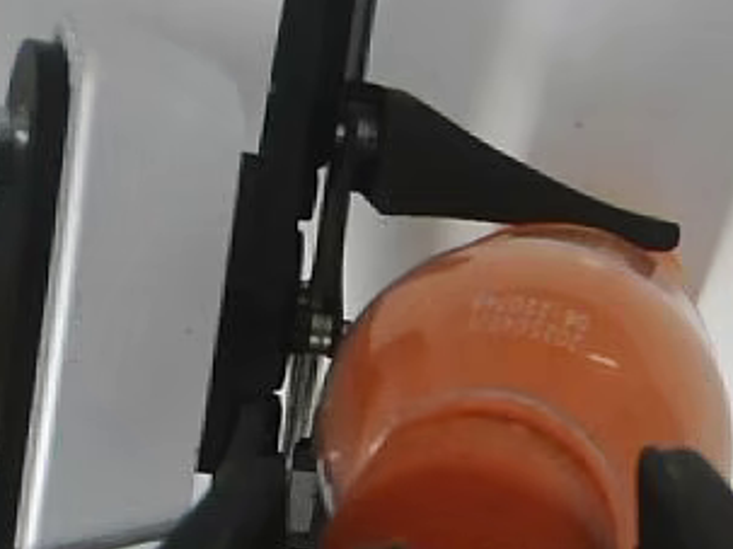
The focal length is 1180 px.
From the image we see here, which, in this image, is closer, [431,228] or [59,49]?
[59,49]

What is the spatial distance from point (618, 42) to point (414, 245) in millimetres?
84

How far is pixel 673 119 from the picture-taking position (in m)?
0.335

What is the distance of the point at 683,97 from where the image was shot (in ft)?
1.095

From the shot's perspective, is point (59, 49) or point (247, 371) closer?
point (59, 49)

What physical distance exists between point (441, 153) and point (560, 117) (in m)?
0.123

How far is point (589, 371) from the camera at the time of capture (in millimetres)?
146

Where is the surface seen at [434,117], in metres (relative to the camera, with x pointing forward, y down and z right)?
(0.232, -0.031, 0.013)

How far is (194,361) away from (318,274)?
0.205 feet

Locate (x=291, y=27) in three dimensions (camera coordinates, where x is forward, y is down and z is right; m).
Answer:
(0.228, -0.047, -0.014)

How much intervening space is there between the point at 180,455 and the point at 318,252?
0.069 metres

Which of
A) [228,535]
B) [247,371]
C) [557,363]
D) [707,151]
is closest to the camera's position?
[228,535]

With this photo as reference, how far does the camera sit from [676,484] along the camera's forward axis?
0.345ft

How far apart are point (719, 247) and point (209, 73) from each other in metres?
0.213

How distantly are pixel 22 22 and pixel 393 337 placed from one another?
0.265m

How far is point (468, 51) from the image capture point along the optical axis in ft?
1.142

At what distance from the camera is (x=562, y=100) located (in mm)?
343

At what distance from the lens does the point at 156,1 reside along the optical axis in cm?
37.0

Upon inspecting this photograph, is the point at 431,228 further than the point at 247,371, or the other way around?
the point at 431,228

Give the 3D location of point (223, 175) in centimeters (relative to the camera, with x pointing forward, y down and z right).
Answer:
(15.9, -1.3, -1.9)

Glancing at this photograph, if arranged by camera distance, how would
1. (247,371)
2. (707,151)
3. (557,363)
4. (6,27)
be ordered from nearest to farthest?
1. (557,363)
2. (247,371)
3. (707,151)
4. (6,27)

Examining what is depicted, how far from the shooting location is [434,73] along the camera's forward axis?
1.152 feet

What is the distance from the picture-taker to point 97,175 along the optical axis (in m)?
0.151
